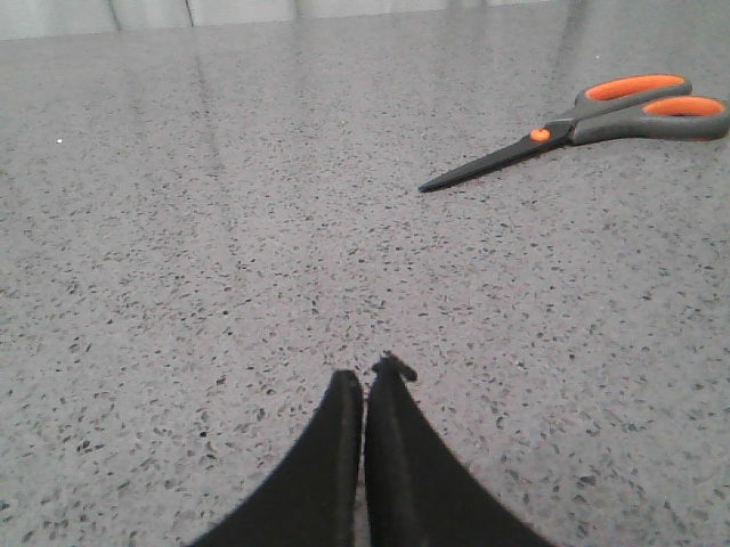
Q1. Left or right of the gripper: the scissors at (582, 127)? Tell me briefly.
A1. Right for the scissors at (582, 127).

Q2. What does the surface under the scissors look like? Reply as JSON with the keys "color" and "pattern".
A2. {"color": "grey", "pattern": "speckled"}

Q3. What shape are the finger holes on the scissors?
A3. Rounded, elongated loops

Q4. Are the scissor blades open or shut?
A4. Shut

